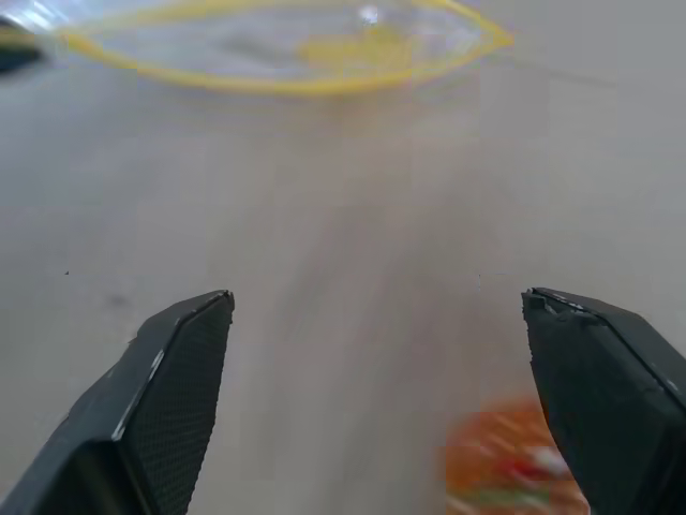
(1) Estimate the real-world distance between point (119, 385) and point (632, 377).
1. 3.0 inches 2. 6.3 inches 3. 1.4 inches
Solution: 1.
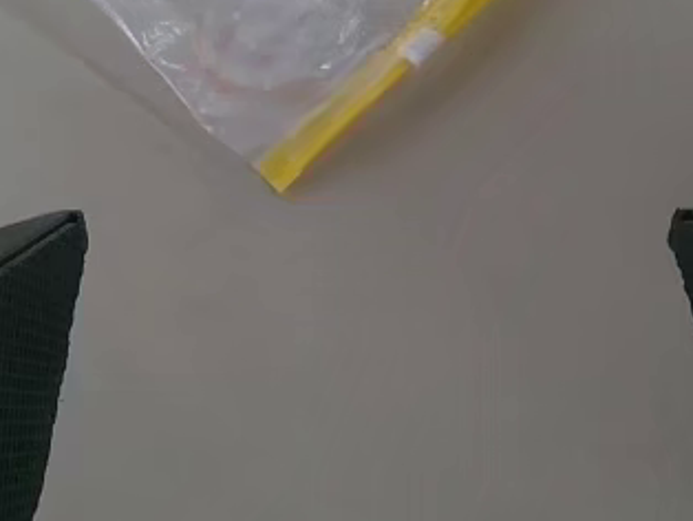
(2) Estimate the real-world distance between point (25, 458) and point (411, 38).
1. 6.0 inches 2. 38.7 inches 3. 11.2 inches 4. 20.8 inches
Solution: 1.
